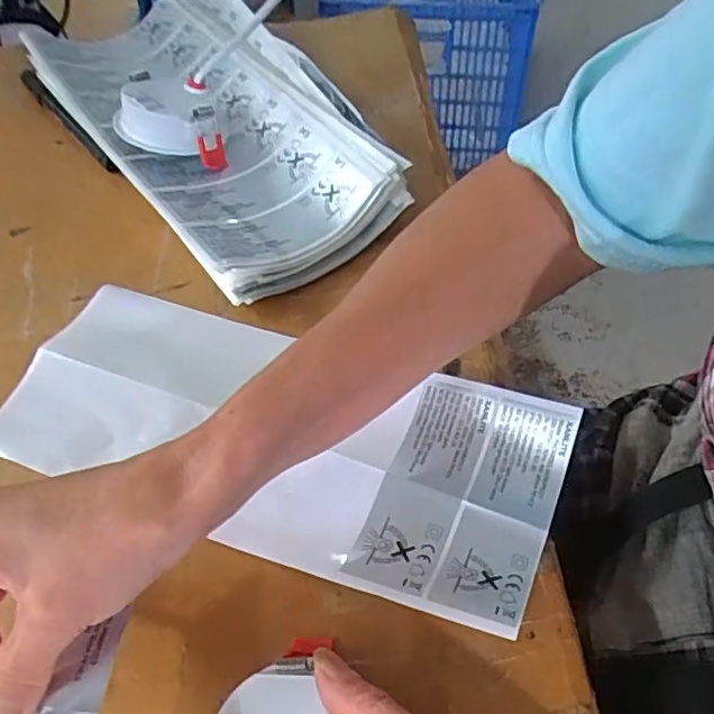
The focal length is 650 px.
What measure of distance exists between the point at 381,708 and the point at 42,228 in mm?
386

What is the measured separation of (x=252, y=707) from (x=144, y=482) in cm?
9.9

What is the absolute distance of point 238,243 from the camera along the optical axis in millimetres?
405

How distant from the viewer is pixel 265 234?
41.7cm

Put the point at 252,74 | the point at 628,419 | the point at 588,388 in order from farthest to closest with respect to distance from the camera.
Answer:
1. the point at 588,388
2. the point at 252,74
3. the point at 628,419

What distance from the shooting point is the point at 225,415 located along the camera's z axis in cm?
24.5

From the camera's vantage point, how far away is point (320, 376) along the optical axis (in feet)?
0.850

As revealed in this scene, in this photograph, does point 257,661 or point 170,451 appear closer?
point 170,451

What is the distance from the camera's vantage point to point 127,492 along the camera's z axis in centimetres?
22.3

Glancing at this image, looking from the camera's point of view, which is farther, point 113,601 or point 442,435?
point 442,435

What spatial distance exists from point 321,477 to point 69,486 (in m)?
0.125

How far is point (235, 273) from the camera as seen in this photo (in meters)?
0.385

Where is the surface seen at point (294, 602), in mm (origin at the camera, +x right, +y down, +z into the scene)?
(-29, 113, 289)

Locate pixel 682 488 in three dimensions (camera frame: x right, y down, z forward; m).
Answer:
(0.181, 0.074, 0.350)

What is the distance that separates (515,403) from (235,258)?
180mm

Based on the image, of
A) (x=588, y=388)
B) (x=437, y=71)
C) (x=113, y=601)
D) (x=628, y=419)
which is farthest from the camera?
(x=437, y=71)

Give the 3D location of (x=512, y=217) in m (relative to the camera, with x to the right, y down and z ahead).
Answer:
(0.073, -0.064, 0.313)

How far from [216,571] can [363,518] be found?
7.4 cm

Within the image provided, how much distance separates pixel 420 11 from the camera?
1464 mm

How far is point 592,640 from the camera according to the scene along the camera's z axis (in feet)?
1.159

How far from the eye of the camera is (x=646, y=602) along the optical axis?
1.080 ft

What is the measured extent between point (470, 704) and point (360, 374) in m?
0.145
